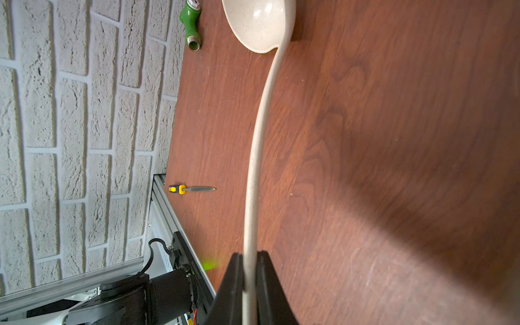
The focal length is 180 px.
- How should the TCP move, along its own three axes, to reach the spoon?
- The spoon is 0.6 cm to the right, 12.6 cm up and 17.2 cm forward.
